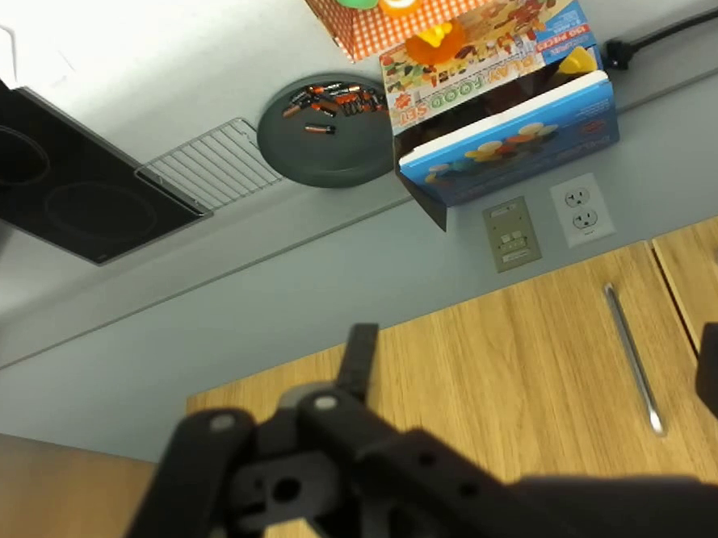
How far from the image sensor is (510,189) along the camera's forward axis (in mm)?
923

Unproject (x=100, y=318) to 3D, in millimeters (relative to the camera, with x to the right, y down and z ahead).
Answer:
(-557, 108, 1354)

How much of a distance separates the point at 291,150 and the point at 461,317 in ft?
2.019

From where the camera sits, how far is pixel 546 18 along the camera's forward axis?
74.1cm

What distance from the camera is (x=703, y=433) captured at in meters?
0.357

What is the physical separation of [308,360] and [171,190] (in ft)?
2.215

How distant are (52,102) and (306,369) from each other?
0.647 m

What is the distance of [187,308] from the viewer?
1238 millimetres

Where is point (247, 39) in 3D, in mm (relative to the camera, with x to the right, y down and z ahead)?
(-154, -322, 850)

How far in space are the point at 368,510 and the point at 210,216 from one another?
3.746 feet

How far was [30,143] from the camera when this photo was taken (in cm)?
98.4

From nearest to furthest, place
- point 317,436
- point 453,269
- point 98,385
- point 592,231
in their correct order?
1. point 317,436
2. point 592,231
3. point 453,269
4. point 98,385

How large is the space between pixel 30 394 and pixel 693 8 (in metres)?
1.493

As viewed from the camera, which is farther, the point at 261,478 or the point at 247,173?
the point at 247,173

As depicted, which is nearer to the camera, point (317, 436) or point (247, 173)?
point (317, 436)

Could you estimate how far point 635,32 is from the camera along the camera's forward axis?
2.859 ft

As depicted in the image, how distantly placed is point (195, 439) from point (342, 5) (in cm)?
70.5

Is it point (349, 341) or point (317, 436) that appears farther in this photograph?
point (349, 341)

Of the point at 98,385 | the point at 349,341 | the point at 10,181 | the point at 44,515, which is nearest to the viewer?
the point at 349,341

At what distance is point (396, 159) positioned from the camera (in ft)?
2.615

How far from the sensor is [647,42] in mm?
863

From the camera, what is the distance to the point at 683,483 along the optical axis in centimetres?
9.1

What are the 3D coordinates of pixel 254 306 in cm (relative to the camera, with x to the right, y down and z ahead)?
(-19.6, 7.2, 114.9)
